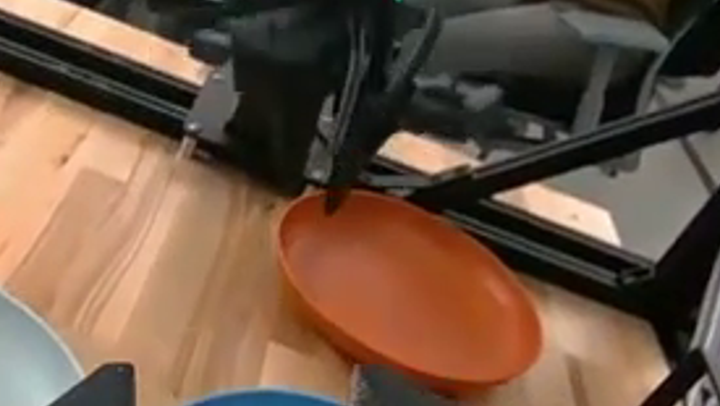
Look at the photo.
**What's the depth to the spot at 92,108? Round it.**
68 cm.

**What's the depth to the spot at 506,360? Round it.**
60 cm.

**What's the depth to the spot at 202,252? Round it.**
59 cm.

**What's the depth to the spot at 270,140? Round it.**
68 cm.

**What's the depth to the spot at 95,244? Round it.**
54 cm.

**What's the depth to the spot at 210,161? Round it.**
69 cm.

